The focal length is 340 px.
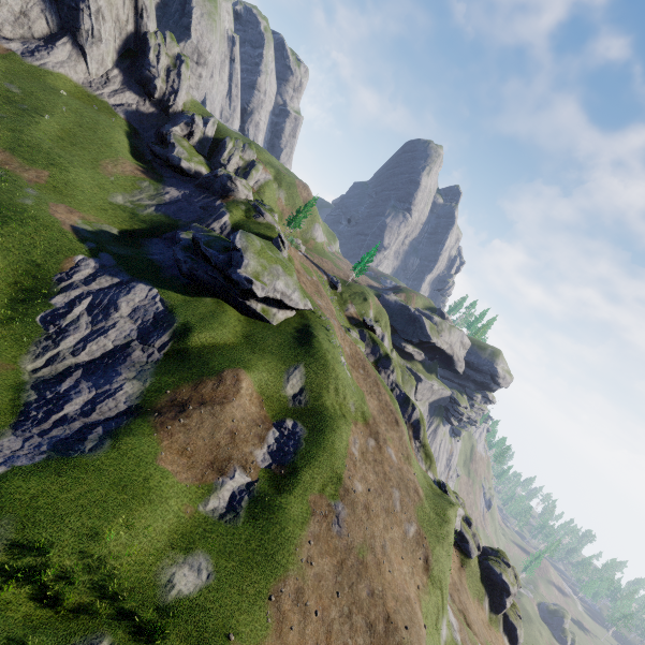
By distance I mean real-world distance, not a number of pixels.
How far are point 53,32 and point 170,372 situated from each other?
63.2 meters

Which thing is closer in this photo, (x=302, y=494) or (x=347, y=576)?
(x=347, y=576)

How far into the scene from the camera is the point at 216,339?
107ft

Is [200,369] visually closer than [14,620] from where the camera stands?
No

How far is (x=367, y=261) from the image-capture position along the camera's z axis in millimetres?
65966

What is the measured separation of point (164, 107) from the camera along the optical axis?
62.4 m

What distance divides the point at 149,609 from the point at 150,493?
5.29 m

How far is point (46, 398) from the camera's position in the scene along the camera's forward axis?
23.6m

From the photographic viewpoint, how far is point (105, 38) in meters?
56.3

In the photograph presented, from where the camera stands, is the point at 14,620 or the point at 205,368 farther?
the point at 205,368

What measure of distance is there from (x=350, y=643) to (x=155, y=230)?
46809 mm

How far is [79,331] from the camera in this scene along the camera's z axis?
95.4ft

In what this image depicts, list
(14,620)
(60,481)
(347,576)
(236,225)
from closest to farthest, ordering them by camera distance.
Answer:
1. (14,620)
2. (60,481)
3. (347,576)
4. (236,225)

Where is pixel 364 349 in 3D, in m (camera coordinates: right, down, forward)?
(6.53, 4.17, 53.64)

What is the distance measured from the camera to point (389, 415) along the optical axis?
41.3 m

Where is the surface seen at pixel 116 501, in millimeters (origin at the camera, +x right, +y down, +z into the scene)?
(-10550, 9165, 17735)

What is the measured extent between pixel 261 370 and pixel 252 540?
48.1 ft

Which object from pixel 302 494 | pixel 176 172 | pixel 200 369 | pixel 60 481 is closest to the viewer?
pixel 60 481

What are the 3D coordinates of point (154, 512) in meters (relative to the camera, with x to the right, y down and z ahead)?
(-8.97, 10.10, 18.43)

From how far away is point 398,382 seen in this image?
55.4 metres

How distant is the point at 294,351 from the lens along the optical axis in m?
35.9

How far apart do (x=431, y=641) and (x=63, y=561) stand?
78.4 feet

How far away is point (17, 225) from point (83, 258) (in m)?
5.58
